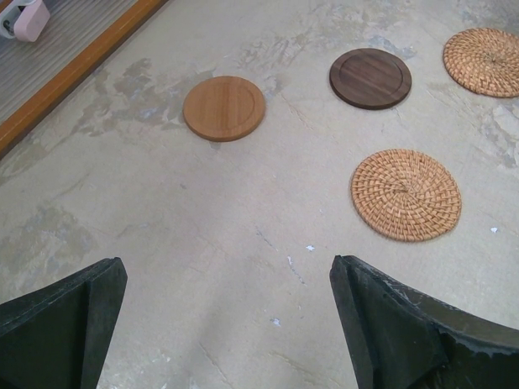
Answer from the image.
Query: How far across, left or right, is the round tan wooden coaster seen at (223, 104) from the jaws? Round it.
Result: Close to 2 cm to the left.
Query: Relative to the TCP, is the smooth wooden coaster seen at (369, 75) off to the right?
Result: yes
Query: Does the TCP fall short of the smooth wooden coaster seen at (369, 75) after 50 cm along its heading?
Result: no
Query: The round tan wooden coaster seen at (223, 104): still ahead of the fingertips after they advance 60 cm in the direction they face?
Result: no
